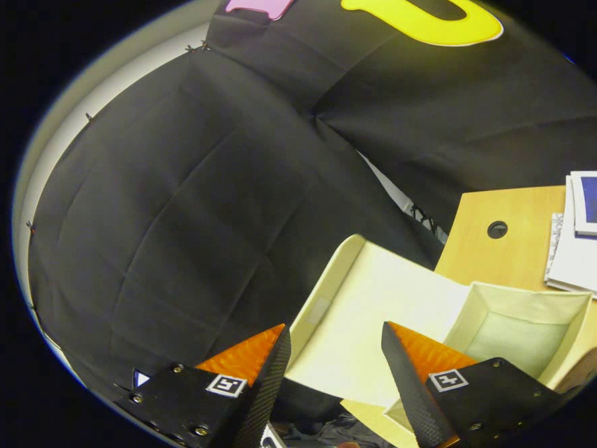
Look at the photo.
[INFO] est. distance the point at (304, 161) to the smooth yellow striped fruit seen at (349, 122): smooth yellow striped fruit not visible
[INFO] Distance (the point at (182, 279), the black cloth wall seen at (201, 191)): 311 millimetres
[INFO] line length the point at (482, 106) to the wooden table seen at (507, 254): 415 millimetres
